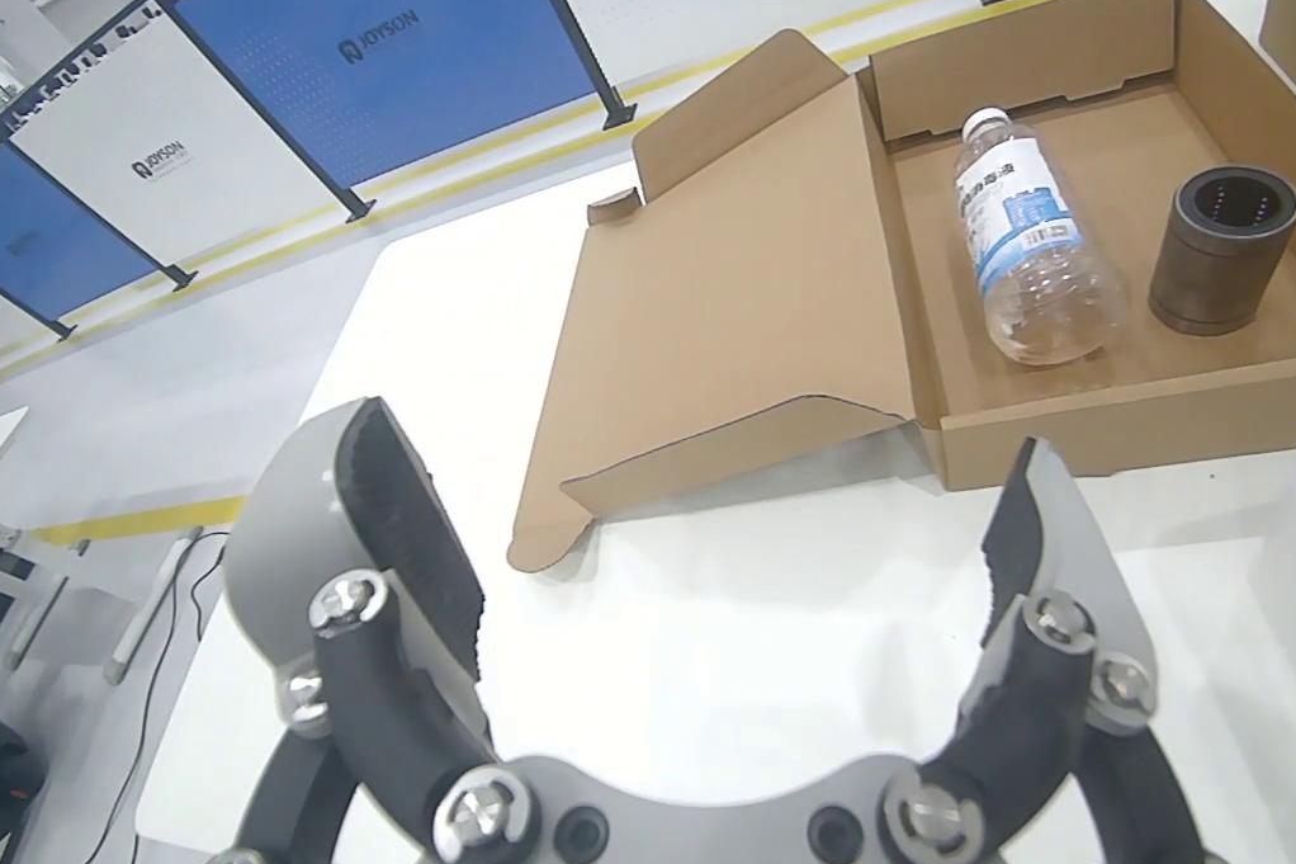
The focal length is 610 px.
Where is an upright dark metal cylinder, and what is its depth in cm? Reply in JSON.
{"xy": [1218, 250], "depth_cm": 26.6}
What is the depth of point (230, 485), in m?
2.111
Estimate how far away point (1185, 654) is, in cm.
24.1
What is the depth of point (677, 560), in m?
0.349
